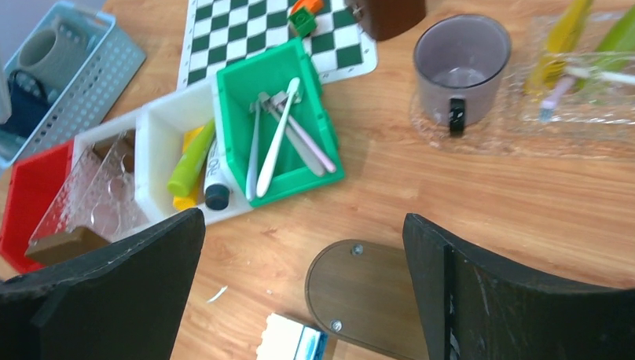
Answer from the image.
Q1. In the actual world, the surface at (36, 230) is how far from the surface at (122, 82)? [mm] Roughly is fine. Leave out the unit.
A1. 329

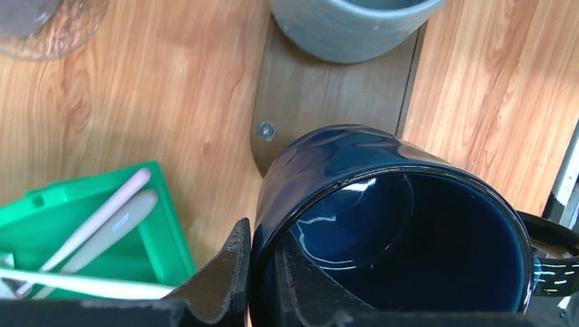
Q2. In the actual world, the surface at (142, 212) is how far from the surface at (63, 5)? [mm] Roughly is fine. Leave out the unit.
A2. 163

